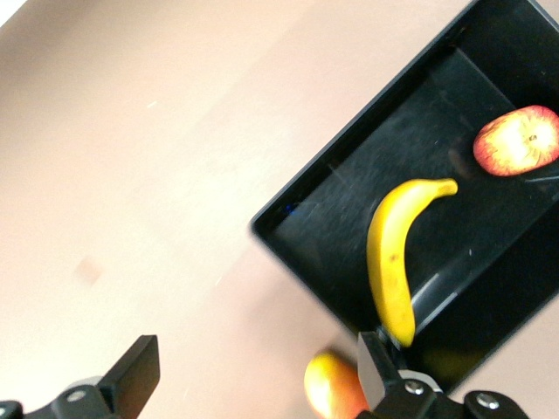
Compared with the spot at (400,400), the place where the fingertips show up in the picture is higher.
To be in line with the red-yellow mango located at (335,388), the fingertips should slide 3 in to the right.
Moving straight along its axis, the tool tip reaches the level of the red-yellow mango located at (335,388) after 7 in.
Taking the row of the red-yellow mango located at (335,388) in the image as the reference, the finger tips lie above it.
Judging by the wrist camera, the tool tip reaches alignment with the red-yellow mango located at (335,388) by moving down.
